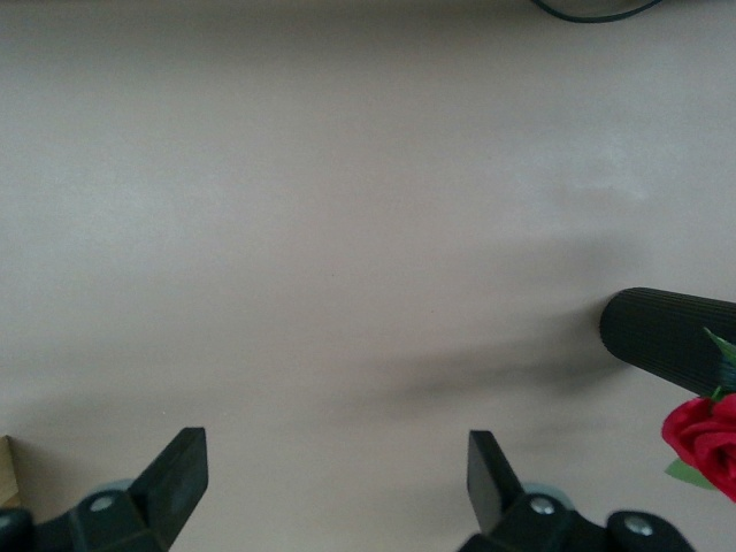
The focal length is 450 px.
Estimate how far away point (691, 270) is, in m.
0.564
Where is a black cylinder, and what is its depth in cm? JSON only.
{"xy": [652, 330], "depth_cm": 46.2}
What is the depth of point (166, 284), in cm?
54.0
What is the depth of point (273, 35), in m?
0.519
